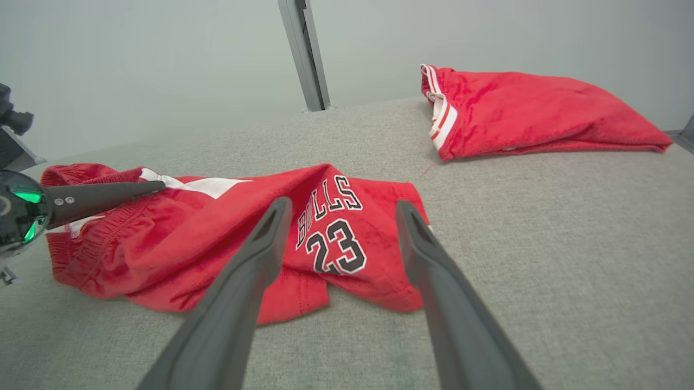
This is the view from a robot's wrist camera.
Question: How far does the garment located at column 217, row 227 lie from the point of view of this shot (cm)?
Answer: The garment located at column 217, row 227 has a depth from the camera of 17.9cm.

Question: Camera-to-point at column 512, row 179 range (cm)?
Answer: In this image, the depth of the point at column 512, row 179 is roughly 23.0cm.

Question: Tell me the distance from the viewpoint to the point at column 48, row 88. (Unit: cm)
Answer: The image puts the point at column 48, row 88 at a depth of 70.5cm.

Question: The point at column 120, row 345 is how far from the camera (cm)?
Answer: Looking through the camera, the point at column 120, row 345 is about 17.7cm away.

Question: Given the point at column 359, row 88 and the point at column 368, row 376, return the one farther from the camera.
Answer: Between the point at column 359, row 88 and the point at column 368, row 376, the more distant from the lens is the point at column 359, row 88.

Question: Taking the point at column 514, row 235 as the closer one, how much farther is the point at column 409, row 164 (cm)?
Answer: The camera's distance to the point at column 409, row 164 is greater than its distance to the point at column 514, row 235 by 7.3cm.

